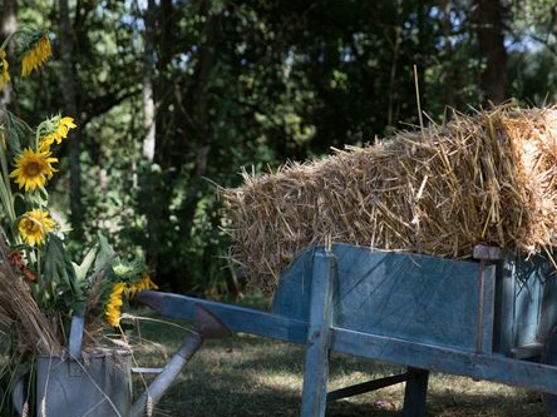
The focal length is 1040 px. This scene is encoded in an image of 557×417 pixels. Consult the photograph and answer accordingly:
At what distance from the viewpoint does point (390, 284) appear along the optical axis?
12.5ft

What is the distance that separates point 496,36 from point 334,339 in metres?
5.53

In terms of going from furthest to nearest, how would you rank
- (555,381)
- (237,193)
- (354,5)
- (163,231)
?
(354,5), (163,231), (237,193), (555,381)

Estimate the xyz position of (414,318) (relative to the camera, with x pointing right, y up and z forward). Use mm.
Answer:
(488, -395, 3747)

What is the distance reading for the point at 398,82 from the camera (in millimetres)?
11592

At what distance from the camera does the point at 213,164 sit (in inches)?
411

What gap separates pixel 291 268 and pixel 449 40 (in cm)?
618

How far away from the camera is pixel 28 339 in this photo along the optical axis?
3961 mm

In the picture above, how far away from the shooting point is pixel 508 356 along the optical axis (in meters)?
3.70

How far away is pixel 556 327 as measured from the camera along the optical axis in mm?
3678

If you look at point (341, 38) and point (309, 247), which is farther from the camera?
point (341, 38)

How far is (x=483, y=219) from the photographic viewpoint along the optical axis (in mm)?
3601

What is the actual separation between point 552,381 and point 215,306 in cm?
135

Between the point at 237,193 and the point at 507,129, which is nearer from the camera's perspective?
the point at 507,129

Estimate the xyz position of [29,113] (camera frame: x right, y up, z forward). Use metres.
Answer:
(-2.75, 1.05, 11.38)

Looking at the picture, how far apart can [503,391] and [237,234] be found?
178cm

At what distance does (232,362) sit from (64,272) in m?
2.28

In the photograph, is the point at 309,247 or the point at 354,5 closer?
the point at 309,247

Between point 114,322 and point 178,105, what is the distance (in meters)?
6.26

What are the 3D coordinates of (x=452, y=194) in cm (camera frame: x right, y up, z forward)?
(61, 5, 365)

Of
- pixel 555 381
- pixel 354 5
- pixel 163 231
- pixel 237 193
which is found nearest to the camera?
pixel 555 381

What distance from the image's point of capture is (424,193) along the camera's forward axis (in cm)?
371

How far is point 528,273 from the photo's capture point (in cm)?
379
